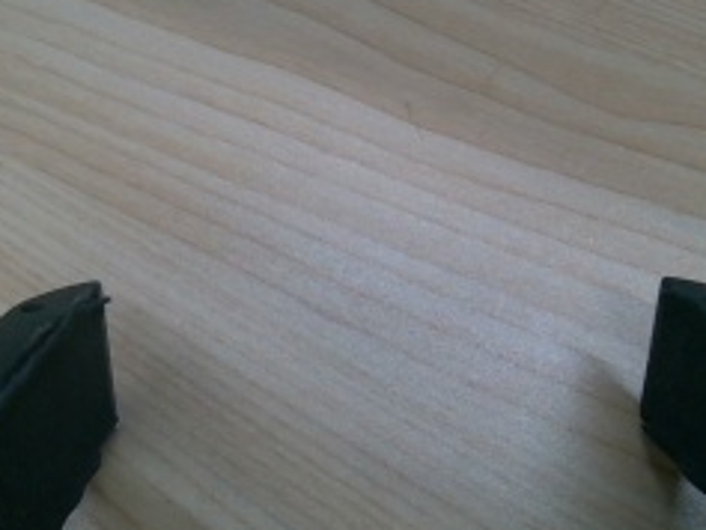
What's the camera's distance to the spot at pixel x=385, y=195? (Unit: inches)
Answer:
4.9 in.
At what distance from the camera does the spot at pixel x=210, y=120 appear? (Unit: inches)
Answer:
5.2 in.
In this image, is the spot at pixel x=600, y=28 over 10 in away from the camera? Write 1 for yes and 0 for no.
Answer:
0
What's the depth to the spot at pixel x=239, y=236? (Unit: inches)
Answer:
4.7 in.
